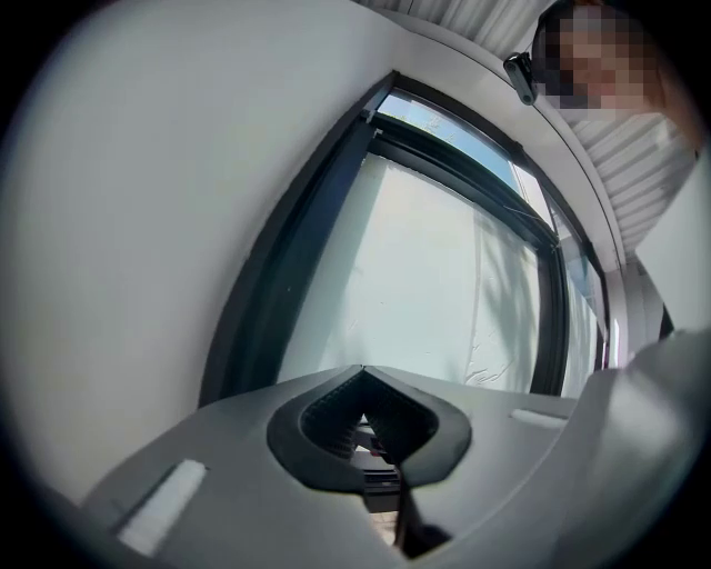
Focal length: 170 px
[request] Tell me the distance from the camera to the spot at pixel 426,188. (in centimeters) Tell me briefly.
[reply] 43.4 cm, roughly.
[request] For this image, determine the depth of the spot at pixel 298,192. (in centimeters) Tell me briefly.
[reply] Close to 24.6 cm.
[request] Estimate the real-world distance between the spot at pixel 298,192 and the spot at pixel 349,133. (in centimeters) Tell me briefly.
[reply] Estimated: 23.3 cm.
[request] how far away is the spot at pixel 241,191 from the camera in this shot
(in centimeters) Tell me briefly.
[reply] The camera is 16.4 cm from the spot at pixel 241,191.
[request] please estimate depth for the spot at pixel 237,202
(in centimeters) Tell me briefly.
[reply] Around 16.4 cm.
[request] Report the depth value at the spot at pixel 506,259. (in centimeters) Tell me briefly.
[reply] The camera is 44.7 cm from the spot at pixel 506,259.
